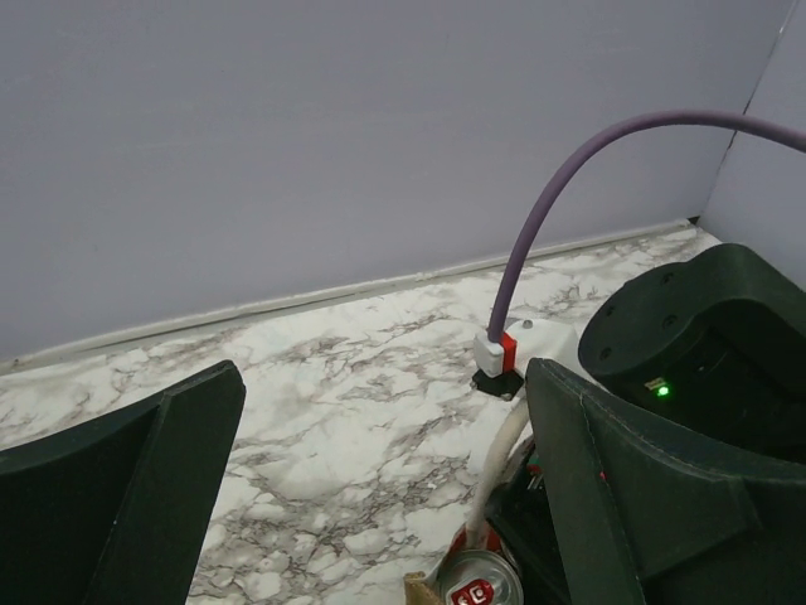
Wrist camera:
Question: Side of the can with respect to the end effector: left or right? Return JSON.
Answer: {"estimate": "right"}

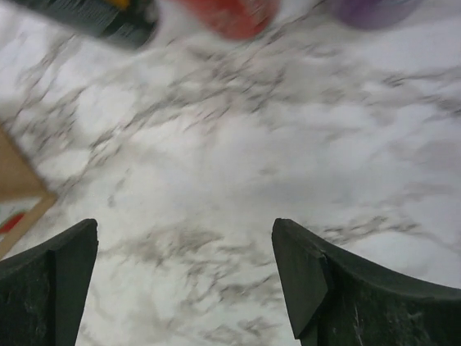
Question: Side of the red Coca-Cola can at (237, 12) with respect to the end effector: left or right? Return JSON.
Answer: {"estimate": "right"}

